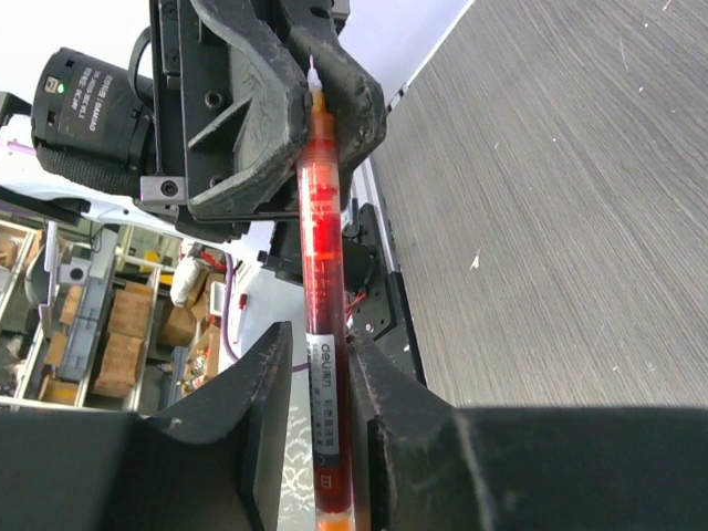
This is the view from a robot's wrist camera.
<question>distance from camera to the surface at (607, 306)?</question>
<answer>345 mm</answer>
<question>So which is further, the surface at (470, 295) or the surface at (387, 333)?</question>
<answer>the surface at (387, 333)</answer>
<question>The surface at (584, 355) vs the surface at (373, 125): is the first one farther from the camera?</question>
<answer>yes</answer>
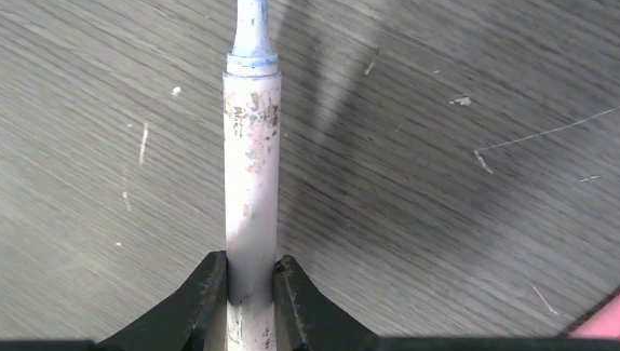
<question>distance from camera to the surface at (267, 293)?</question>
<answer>137 mm</answer>
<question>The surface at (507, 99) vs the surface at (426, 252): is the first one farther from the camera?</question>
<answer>no</answer>
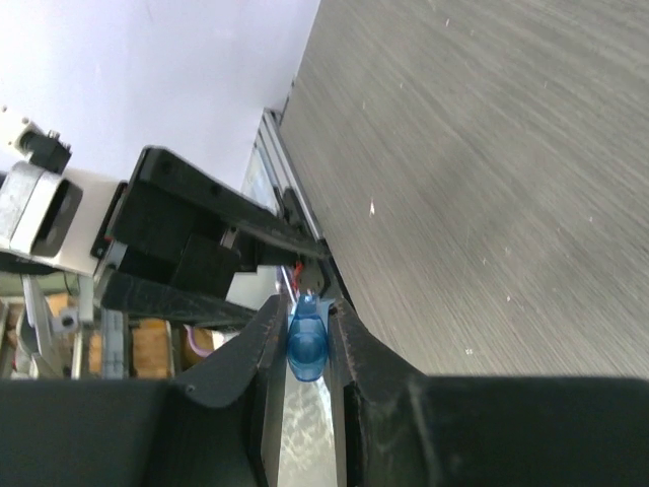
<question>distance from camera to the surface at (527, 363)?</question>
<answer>295 mm</answer>
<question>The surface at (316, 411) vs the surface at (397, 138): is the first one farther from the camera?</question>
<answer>yes</answer>
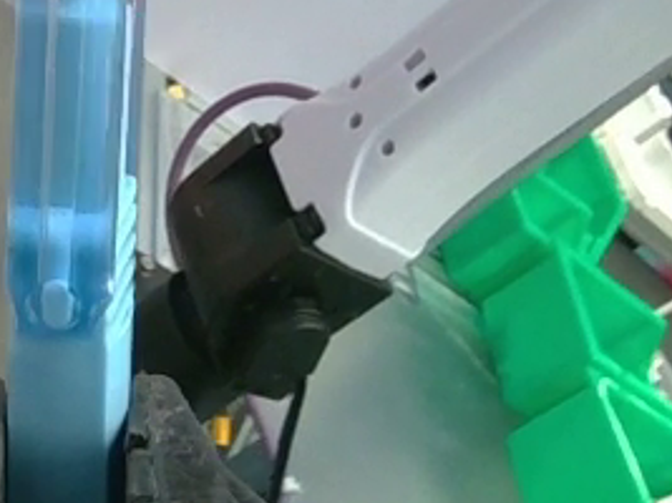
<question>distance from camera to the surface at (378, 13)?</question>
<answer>758 mm</answer>
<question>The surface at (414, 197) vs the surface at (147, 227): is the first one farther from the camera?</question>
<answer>no</answer>
